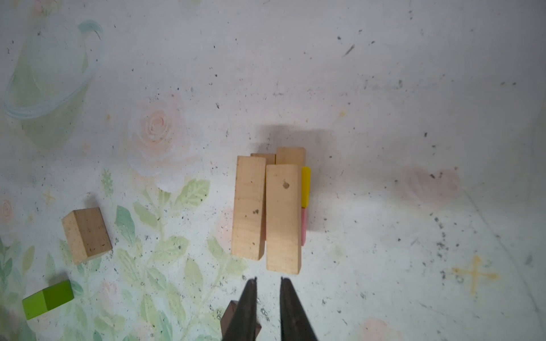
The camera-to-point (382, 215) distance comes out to 15.8 centimetres.
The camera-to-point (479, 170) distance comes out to 13.8 centimetres.
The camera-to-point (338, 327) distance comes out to 17.1 centimetres.
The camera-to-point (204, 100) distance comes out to 21.1 centimetres.
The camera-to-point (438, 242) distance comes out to 14.7 centimetres.
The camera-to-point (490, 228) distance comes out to 13.7 centimetres.
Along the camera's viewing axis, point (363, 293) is 16.4 centimetres out.
